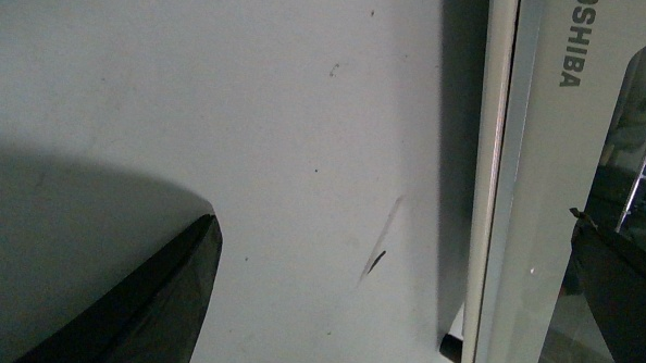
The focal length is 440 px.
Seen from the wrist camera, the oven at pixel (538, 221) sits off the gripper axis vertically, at 0.05 metres down.
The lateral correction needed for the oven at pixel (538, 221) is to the right.
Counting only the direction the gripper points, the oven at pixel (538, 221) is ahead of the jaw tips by 0.05 metres.
